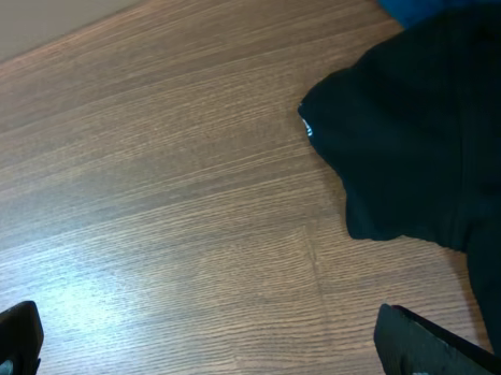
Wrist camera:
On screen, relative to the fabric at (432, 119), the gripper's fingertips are lower.
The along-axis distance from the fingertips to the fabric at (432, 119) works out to 18.7 centimetres.
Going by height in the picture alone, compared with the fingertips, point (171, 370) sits lower.
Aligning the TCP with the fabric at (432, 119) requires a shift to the right.
